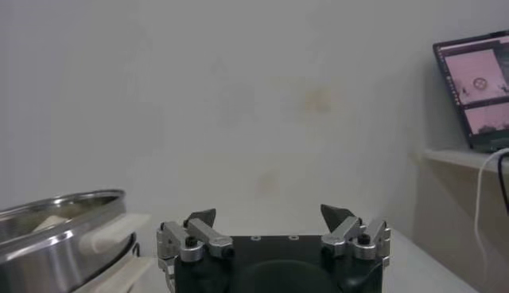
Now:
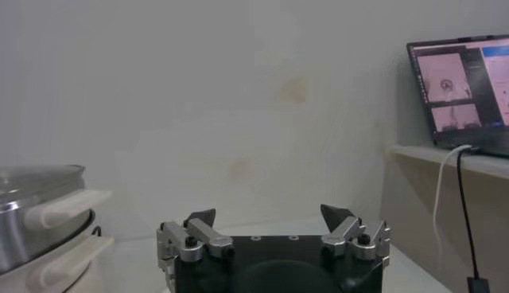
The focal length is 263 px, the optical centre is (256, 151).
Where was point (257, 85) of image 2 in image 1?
[280, 99]
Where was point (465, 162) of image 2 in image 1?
[506, 167]
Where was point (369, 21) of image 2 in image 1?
[390, 26]
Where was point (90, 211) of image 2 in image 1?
[132, 234]
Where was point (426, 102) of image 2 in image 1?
[458, 103]
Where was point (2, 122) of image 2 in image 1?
[51, 149]
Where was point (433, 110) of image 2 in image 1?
[467, 111]
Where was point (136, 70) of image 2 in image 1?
[165, 94]
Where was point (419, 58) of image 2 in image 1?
[447, 58]
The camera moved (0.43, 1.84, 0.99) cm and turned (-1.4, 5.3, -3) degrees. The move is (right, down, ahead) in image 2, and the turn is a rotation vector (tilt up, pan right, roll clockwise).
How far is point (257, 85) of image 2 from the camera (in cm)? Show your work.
Same point in image 1: (280, 99)
Lens distortion: small
With the camera's turn undone = (280, 99) rotated by (1.4, -5.3, 3) degrees = (259, 93)
Disparity in y = 93 − 85 = 8 px, too small to triangulate
Depth ≈ 63.5 cm
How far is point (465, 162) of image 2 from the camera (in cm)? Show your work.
Same point in image 1: (506, 167)
Lens distortion: small
With the camera's turn undone = (506, 167) rotated by (1.4, -5.3, 3) degrees = (462, 171)
Disparity in y = 171 − 162 = 9 px, too small to triangulate
Depth ≈ 48.1 cm
